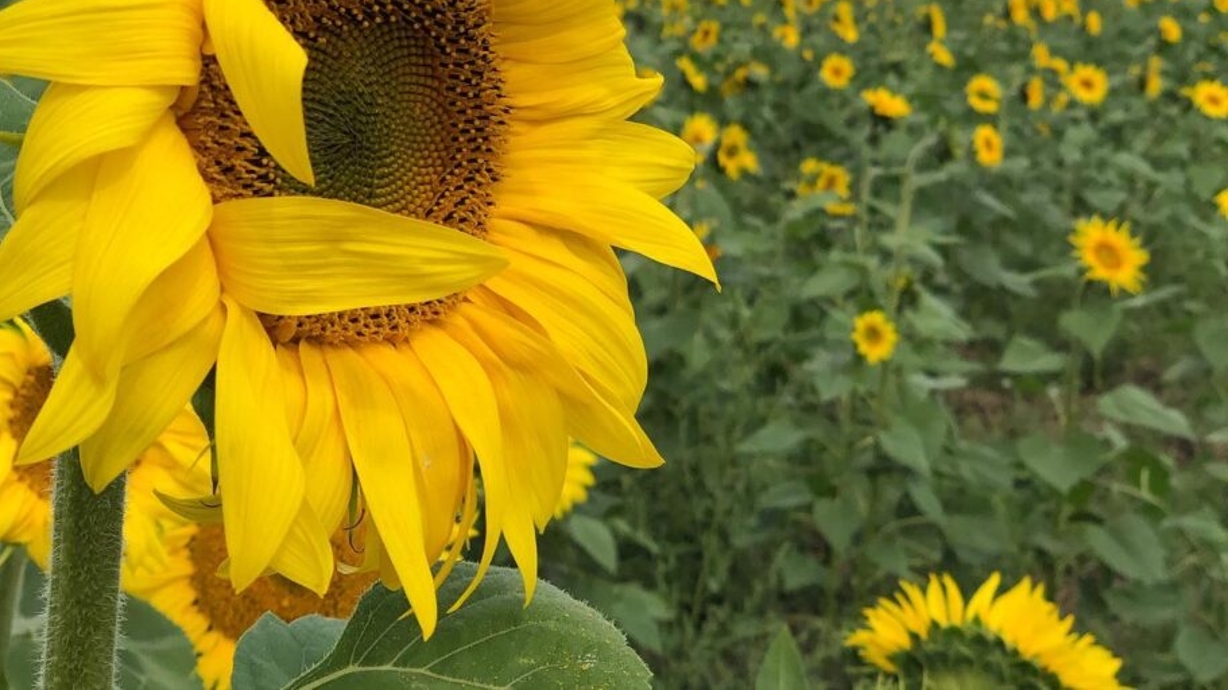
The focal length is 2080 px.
With the gripper opened to 4 cm, will the yellow petal at x=340, y=254 fit between the fingers? Write 1 for yes and 0 for no.
1

Looking at the green stem at x=84, y=582, how wide is it? (in cm) Round it.
2 cm

Give me the depth of the brown seed disc at x=372, y=113. (in cm) Round it.
59 cm

